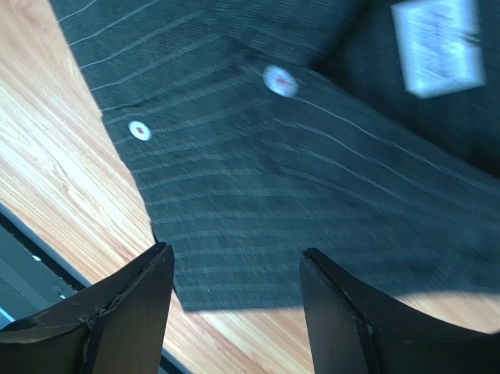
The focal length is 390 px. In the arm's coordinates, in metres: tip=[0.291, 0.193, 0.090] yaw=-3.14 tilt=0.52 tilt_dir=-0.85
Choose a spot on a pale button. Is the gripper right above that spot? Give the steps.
Pale button: at (280, 82)
Where the gripper would land: (276, 193)
Offset right in the image ≈ 0.004 m
Offset up in the image ≈ 0.057 m
Image right, in the arm's axes = (cos(yaw), sin(yaw)) = (cos(-3.14), sin(-3.14)) = (-1.000, -0.002)
Image up, in the arm's axes = (-sin(yaw), cos(yaw)) = (0.002, -1.000)
Move = offset right × image right + offset up × image up = 0.004 × (-1.000, -0.002) + 0.057 × (0.002, -1.000) = (-0.004, -0.057) m
Target = tip + move = (0.291, 0.193) + (-0.004, -0.057) = (0.287, 0.136) m
Length of the move = √((-0.004)² + (-0.057)²) = 0.057 m
Lined up (within 0.02 m)? 0.057 ≥ 0.02, so no
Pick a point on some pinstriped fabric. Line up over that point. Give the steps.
Pinstriped fabric: at (275, 174)
Where the gripper would land: (276, 193)
Offset right in the image ≈ -0.001 m
Offset up in the image ≈ 0.010 m
Image right, in the arm's axes = (cos(yaw), sin(yaw)) = (cos(-3.14), sin(-3.14)) = (-1.000, -0.002)
Image up, in the arm's axes = (-sin(yaw), cos(yaw)) = (0.002, -1.000)
Move = offset right × image right + offset up × image up = -0.001 × (-1.000, -0.002) + 0.010 × (0.002, -1.000) = (0.001, -0.010) m
Target = tip + move = (0.291, 0.193) + (0.001, -0.010) = (0.292, 0.183) m
Length of the move = √(0.001² + (-0.010)²) = 0.010 m
Lined up before moving (within 0.02 m)? 0.010 < 0.02, so yes
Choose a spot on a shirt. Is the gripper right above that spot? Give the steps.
Shirt: at (452, 191)
Where the gripper would land: (276, 193)
Offset right in the image ≈ 0.074 m
Offset up in the image ≈ 0.020 m
Image right, in the arm's axes = (cos(yaw), sin(yaw)) = (cos(-3.14), sin(-3.14)) = (-1.000, -0.002)
Image up, in the arm's axes = (-sin(yaw), cos(yaw)) = (0.002, -1.000)
Move = offset right × image right + offset up × image up = 0.074 × (-1.000, -0.002) + 0.020 × (0.002, -1.000) = (-0.074, -0.020) m
Target = tip + move = (0.291, 0.193) + (-0.074, -0.020) = (0.217, 0.173) m
Length of the move = √((-0.074)² + (-0.020)²) = 0.077 m
Lined up (within 0.02 m)? 0.077 ≥ 0.02, so no
